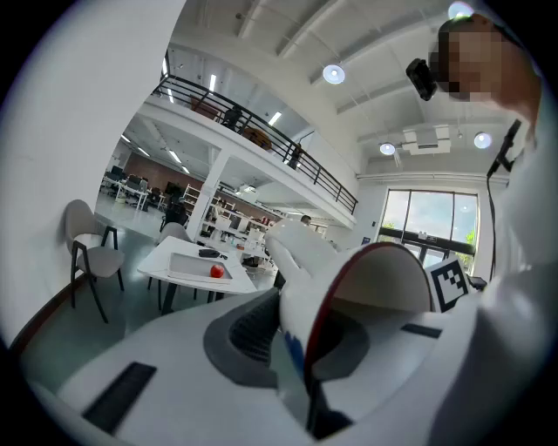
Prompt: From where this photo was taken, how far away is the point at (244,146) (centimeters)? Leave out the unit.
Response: 266.3

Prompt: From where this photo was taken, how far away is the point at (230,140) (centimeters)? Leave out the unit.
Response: 253.7

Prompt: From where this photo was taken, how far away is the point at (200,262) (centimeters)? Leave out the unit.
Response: 81.7

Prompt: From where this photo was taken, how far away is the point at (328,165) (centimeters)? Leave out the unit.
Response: 437.7

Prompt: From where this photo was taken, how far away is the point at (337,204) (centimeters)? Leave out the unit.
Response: 424.4

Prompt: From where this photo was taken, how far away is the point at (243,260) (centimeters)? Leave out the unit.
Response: 339.4

